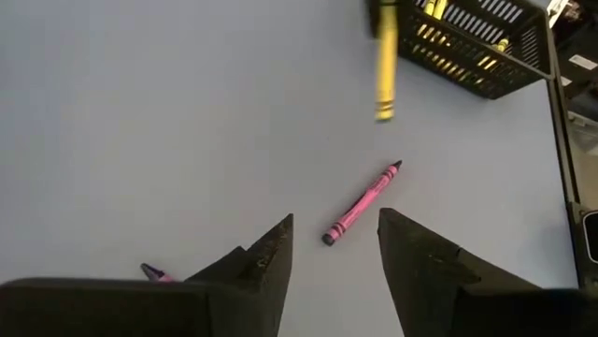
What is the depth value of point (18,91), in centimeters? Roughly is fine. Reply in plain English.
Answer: From the viewpoint of this photo, point (18,91) is 19 centimeters away.
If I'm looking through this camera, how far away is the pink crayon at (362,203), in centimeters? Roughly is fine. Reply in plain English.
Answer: Along the camera's viewing axis, the pink crayon at (362,203) is 21 centimeters out.
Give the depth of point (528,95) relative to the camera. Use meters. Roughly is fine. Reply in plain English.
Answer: Point (528,95) lies at roughly 0.33 meters from the camera.
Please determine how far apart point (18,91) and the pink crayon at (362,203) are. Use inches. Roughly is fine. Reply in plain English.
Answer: distance from point (18,91) to the pink crayon at (362,203) is roughly 9 inches
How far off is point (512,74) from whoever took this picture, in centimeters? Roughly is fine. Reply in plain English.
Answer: Seen from the camera, point (512,74) lies at a depth of 26 centimeters.
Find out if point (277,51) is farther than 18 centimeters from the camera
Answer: Yes.
